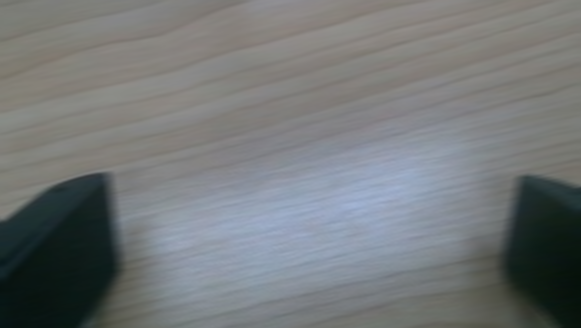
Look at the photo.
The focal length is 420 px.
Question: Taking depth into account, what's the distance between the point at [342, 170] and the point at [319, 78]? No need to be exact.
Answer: 3 cm

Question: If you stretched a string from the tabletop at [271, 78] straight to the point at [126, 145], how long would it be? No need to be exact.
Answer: 5 cm

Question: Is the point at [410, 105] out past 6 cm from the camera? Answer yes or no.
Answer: Yes

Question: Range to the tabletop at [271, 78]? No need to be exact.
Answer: 12 cm

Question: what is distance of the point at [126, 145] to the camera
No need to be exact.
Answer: 11 cm

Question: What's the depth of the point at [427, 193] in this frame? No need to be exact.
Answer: 11 cm

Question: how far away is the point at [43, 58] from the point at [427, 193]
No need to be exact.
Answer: 12 cm

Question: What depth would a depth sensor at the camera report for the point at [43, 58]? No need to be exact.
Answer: 12 cm

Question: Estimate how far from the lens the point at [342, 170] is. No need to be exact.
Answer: 11 cm

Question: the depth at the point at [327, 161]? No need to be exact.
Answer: 11 cm

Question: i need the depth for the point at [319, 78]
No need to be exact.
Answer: 12 cm

